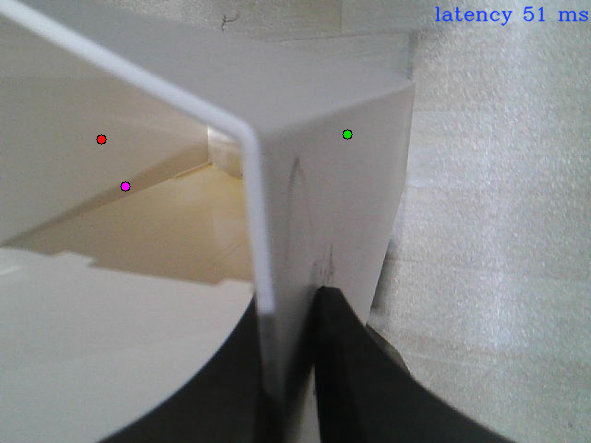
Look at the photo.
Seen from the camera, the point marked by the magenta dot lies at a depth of 18.0 in.
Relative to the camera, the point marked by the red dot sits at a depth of 15.7 in.
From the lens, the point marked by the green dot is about 5.2 in away.
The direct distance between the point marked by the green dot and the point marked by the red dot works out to 12.9 in.
